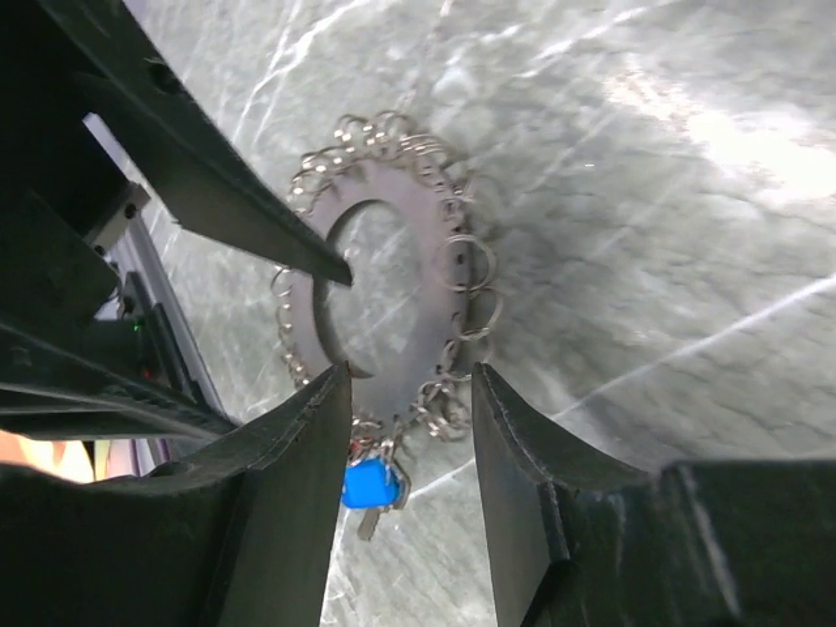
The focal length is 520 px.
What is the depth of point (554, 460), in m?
0.079
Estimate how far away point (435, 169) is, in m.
0.220
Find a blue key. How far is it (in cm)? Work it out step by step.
Position in the image: (370, 483)
Edges: (372, 459), (372, 507)
Size in pixels = 507 - 459 = 48 px
Actual size ≈ 2.3 cm
Depth = focal length * actual size / size in pixels = 520 * 2.3 / 48 = 24.9 cm
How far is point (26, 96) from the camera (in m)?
0.133
